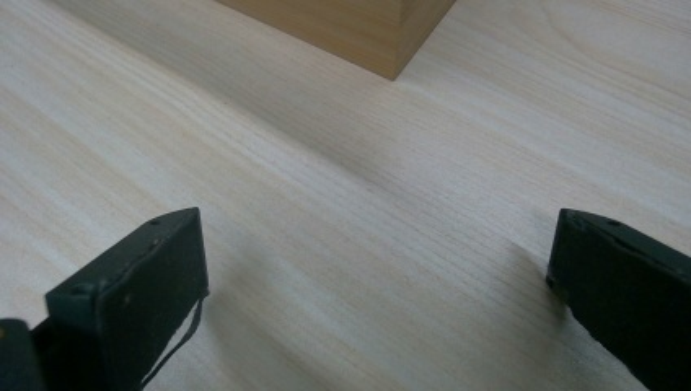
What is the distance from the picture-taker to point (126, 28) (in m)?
0.15

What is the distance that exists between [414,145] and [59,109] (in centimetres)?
13.1

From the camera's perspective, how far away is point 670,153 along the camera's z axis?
11.2 centimetres

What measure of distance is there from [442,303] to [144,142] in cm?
11.1

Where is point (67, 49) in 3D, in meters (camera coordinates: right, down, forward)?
(-0.113, -0.059, 0.143)

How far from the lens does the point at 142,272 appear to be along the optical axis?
6.1cm

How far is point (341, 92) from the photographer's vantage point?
0.420 feet

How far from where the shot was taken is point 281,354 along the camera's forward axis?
0.09 meters

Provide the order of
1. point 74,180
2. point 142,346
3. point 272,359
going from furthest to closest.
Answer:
point 74,180
point 272,359
point 142,346

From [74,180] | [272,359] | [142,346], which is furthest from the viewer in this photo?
[74,180]

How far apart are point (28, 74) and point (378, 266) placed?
0.509 ft

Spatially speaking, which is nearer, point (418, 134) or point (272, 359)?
point (272, 359)

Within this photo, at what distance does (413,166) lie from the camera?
0.374ft

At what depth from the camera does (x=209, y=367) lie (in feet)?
0.30

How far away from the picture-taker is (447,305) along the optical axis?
9.6cm

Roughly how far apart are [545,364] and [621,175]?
6.4 centimetres

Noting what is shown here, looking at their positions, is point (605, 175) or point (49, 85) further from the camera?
point (49, 85)

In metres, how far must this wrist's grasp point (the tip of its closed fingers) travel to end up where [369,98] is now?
0.04

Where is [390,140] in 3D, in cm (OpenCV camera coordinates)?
(1.5, -1.8, 11.8)

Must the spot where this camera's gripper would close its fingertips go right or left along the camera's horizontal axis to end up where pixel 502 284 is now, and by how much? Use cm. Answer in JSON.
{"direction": "right", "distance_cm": 3.5}

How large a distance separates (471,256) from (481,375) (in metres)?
0.03

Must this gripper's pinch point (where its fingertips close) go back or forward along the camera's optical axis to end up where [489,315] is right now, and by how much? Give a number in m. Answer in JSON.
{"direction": "back", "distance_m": 0.018}

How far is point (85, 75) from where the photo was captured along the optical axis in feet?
0.45

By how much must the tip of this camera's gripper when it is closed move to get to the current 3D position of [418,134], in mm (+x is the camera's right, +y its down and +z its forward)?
(16, -27, 6)

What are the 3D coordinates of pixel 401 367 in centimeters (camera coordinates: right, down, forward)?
(1.5, 4.4, 9.0)

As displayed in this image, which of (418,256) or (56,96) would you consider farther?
(56,96)

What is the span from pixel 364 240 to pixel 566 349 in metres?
0.06
